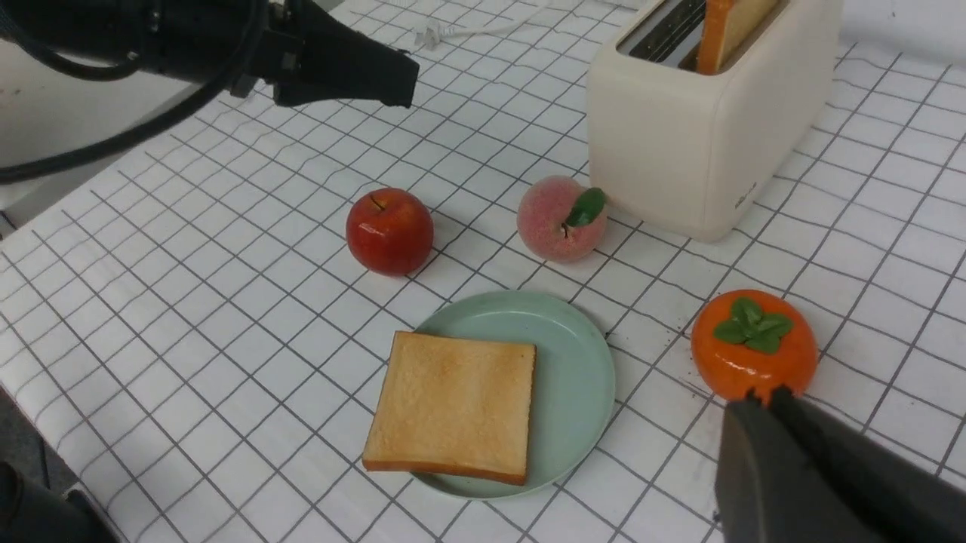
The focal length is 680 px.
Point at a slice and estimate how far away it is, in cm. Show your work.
Pixel: (450, 423)
Edge pixels: (379, 400), (529, 415)
Size in pixels = √((529 - 379)² + (415 - 400)²) = 151 px
Real size ≈ 11.6 cm
Distance from the camera = focal length × real size / size in pixels = 680 × 11.6 / 151 = 52.2 cm
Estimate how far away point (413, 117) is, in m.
0.869
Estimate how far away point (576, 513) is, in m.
0.480
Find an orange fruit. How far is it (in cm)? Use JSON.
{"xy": [752, 338], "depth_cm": 47.2}
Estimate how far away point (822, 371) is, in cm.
51.0
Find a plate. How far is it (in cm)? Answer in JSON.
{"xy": [511, 315], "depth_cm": 60.8}
